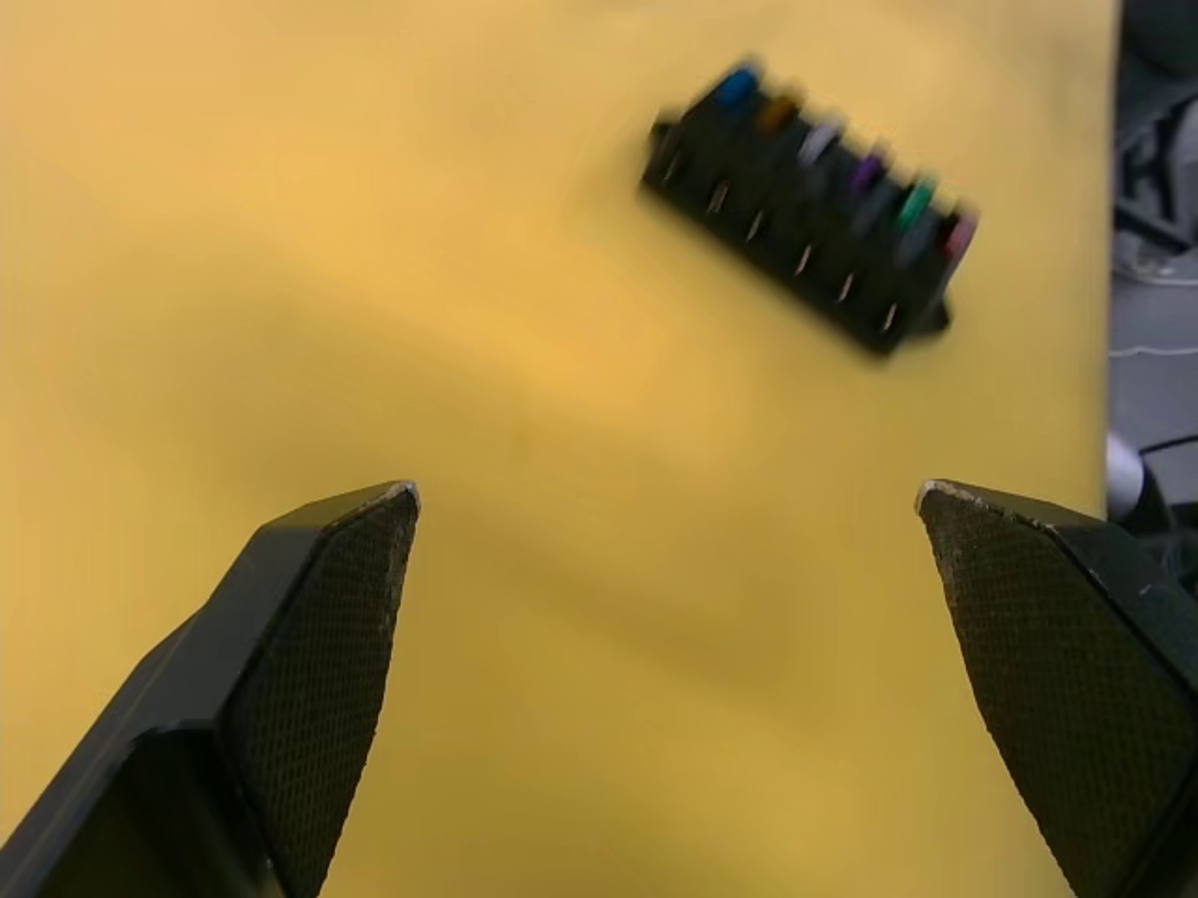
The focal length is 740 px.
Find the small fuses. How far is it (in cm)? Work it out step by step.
Position in the image: (818, 169)
Opposite edges: (766, 271), (857, 148)
Apparent size = √((857 - 766)² + (271 - 148)²) = 153 px
True size ≈ 4.3 cm
Depth = focal length · true size / apparent size = 740 · 4.3 / 153 = 20.8 cm
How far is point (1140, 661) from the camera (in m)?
0.062
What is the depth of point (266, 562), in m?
0.070
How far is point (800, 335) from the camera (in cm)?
20.9
